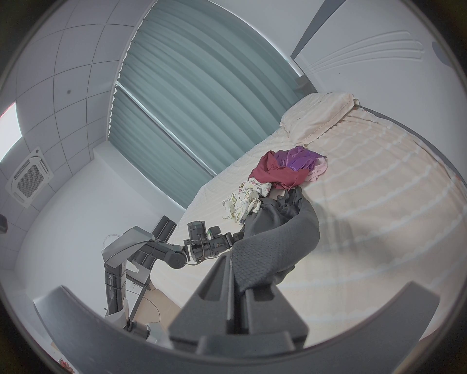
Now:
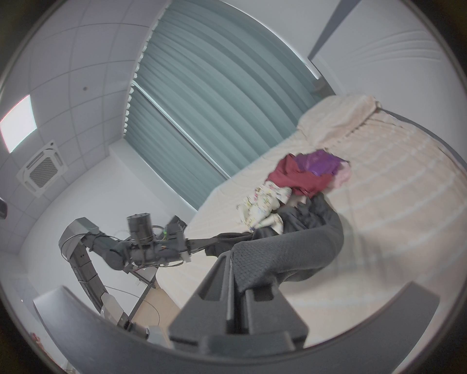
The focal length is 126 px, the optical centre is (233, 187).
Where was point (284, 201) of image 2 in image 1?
[264, 194]
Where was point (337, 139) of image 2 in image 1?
[316, 136]
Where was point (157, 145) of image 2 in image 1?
[142, 146]
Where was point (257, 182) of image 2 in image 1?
[242, 178]
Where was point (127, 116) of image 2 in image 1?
[111, 117]
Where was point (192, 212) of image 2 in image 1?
[181, 211]
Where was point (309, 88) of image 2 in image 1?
[292, 86]
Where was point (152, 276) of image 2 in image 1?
[146, 278]
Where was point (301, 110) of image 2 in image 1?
[284, 107]
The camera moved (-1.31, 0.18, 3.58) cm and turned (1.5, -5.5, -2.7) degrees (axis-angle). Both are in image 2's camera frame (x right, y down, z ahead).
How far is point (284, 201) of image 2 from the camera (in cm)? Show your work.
Match in image 1: (264, 194)
Lens distortion: small
With the camera's turn undone = (264, 194) rotated by (-1.5, 5.5, 2.7) degrees = (277, 199)
Parallax in x = 277 - 284 = -7 px, too small to triangulate
Estimated depth ≈ 44.6 cm
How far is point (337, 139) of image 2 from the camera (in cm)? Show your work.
Match in image 1: (316, 136)
Lens distortion: too large to triangulate
Estimated depth ≈ 48.1 cm
